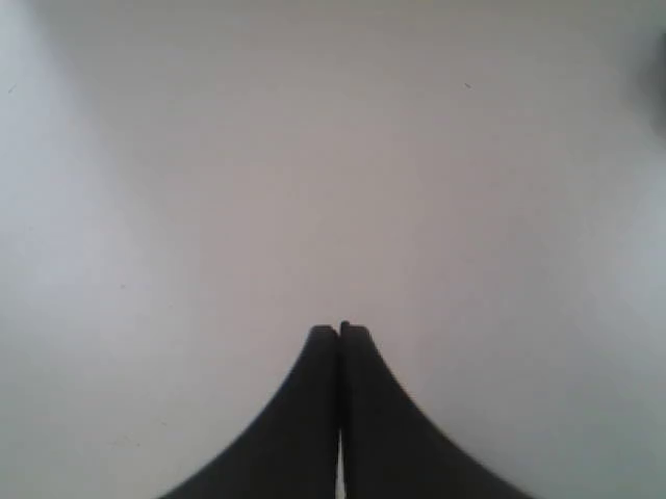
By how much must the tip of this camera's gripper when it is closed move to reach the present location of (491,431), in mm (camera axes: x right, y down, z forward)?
(64, 53, 92)

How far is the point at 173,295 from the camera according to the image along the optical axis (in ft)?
0.876

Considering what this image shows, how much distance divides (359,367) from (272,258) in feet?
0.630

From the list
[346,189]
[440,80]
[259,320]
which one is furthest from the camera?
[440,80]

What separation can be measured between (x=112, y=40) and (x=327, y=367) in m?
0.478

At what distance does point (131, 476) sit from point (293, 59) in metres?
0.339

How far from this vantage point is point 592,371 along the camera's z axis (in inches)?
8.97

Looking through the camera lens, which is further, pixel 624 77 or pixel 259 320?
pixel 624 77

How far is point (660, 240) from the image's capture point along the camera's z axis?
0.909 feet

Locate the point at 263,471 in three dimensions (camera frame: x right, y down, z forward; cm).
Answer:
(-0.8, 3.1, 6.4)

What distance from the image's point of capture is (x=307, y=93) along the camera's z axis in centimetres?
40.1

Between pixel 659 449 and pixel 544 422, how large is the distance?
43 mm

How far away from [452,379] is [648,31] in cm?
36.8

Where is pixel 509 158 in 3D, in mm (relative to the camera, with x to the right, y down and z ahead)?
(115, -44, 331)

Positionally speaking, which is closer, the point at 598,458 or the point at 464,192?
the point at 598,458

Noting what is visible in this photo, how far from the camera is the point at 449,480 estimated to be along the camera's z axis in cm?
6.2

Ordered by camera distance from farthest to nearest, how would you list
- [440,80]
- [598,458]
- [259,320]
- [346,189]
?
1. [440,80]
2. [346,189]
3. [259,320]
4. [598,458]

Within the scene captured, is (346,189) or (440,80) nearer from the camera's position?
(346,189)

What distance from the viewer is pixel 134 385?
0.764 ft

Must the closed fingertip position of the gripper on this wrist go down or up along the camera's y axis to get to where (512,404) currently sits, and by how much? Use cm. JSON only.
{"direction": "down", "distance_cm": 4.4}

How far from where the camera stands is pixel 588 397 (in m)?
0.220

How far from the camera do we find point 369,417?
3.09 inches

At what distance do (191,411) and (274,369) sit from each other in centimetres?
3.9

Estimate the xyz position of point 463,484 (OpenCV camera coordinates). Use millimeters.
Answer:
(16, 31, 61)

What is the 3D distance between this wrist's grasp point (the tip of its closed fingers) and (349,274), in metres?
0.152

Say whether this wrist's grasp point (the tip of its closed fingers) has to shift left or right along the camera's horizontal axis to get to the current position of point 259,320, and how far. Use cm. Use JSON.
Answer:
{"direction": "left", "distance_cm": 3.7}

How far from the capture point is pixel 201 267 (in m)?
0.280
